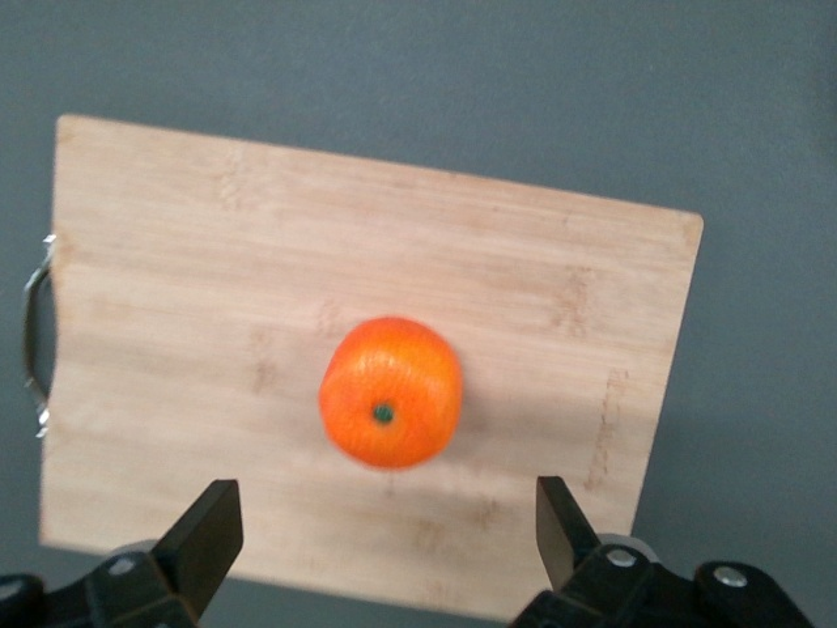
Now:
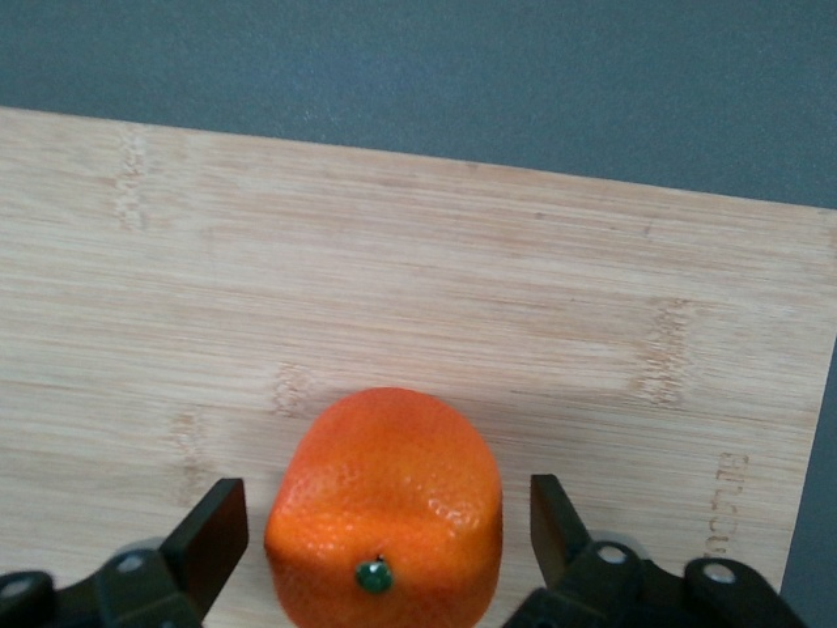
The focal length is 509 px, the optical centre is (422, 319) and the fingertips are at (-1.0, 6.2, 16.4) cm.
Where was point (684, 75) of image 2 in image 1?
[596, 116]
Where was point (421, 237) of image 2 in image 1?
[418, 221]
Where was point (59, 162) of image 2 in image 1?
[184, 165]
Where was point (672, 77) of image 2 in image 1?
[588, 118]
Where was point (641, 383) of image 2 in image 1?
[559, 323]
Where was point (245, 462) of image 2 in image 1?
[296, 367]
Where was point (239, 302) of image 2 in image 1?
[298, 260]
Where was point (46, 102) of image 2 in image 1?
[174, 123]
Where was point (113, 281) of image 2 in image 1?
[216, 244]
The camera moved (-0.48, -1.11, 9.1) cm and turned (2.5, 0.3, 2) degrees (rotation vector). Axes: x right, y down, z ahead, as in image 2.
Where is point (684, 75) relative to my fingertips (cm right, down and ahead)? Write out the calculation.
In image 1: (596, 116)
Lens distortion: small
With the camera's turn undone = (596, 116) rotated by (-2.5, -0.3, -2) degrees = (584, 136)
Shift in x = 584 - 684 = -100 px
Pixels from centre = 584 - 422 = 162 px
Depth = (focal length · move right - pixels from centre · move ahead) / shift = (509 · (-0.48) - 162 · 9.1) / (-100) = (-244.32 - 1474.2) / (-100) = -1718.52 / (-100) = 17.2 cm
Right of the camera = (x - centre x) · depth / focal length = (684 - 422) · 17.2 / 509 = 8.9 cm
Down from the camera = (y - centre y) · depth / focal length = (75 - 319) · 17.2 / 509 = -8.2 cm
Offset = (right, down, depth) - fingertips = (8.9, -8.2, 17.2) - (-1.0, 6.2, 16.4) = (9.9, -14.4, 0.8) cm
Between the fingers? no
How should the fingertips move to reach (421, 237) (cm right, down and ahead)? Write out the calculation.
In image 1: (418, 221)
Lens distortion: small
With the camera's turn undone = (418, 221) rotated by (-2.5, -0.3, -2) degrees = (412, 244)
Shift in x = 412 - 421 = -9 px, too small to triangulate
Depth by eye ≈ 16.7 cm
Right of the camera = (x - centre x) · depth / focal length = (421 - 422) · 16.7 / 509 = 0.0 cm
Down from the camera = (y - centre y) · depth / focal length = (237 - 319) · 16.7 / 509 = -2.7 cm
Offset = (right, down, depth) - fingertips = (0.0, -2.7, 16.7) - (-1.0, 6.2, 16.4) = (1.0, -8.9, 0.3) cm
Between the fingers? no
